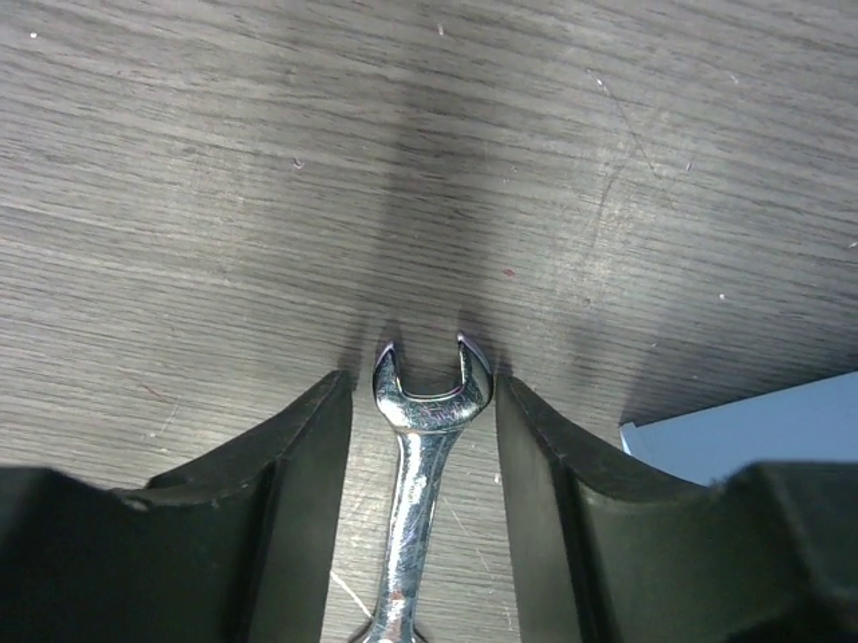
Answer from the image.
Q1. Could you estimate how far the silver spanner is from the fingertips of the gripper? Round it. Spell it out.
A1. one centimetre

